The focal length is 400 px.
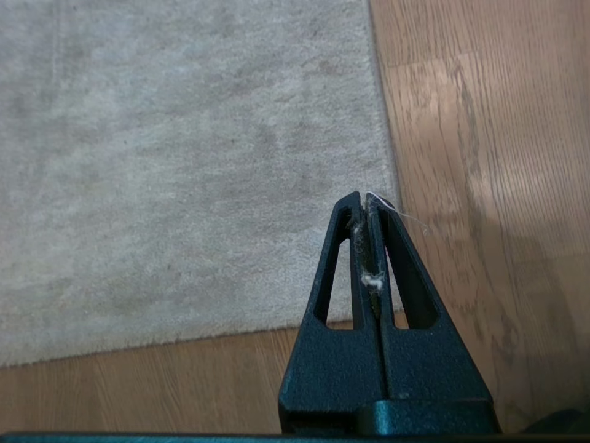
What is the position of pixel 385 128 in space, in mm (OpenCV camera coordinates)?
(127, -129, 549)

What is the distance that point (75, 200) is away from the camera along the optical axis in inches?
24.74

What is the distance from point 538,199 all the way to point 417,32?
0.944 ft

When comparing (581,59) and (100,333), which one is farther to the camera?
(100,333)

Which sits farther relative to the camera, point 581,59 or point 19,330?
point 19,330

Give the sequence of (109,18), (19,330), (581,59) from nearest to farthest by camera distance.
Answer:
(581,59) < (109,18) < (19,330)

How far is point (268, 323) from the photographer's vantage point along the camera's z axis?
57.1 centimetres

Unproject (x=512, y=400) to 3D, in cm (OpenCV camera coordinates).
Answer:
(30.8, 25.4, 52.9)

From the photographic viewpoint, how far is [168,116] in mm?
602

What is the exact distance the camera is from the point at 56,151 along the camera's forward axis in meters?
0.626

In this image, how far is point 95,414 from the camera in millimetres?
654

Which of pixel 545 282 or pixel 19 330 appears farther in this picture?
pixel 19 330

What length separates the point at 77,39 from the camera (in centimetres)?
61.7

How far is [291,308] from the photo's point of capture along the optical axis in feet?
1.845

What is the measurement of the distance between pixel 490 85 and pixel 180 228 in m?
0.489

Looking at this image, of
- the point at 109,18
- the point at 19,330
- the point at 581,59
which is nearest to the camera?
the point at 581,59

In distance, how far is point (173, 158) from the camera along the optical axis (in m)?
0.603

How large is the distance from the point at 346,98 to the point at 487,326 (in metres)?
0.381

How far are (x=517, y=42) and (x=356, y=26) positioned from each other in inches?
8.81

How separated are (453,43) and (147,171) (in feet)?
1.576

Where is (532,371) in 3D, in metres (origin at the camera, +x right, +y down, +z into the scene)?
(0.335, 0.213, 0.524)

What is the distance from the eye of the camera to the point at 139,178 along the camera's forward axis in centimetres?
61.4

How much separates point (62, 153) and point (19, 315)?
0.268m
